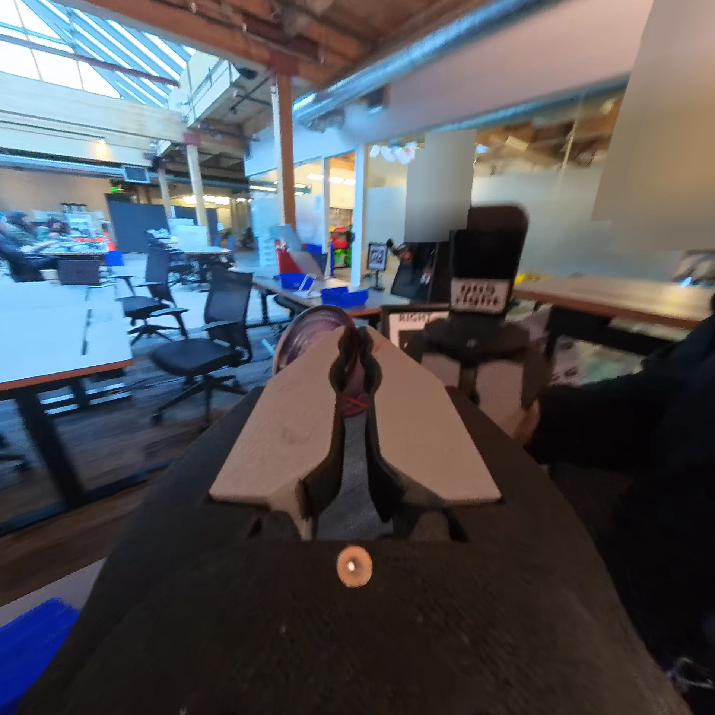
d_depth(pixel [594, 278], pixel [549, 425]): 1.0 metres
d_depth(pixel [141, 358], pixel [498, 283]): 2.8 metres
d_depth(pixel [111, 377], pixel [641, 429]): 1.1 metres
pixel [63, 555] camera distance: 1.2 metres
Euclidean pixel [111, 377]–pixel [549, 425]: 1.8 metres
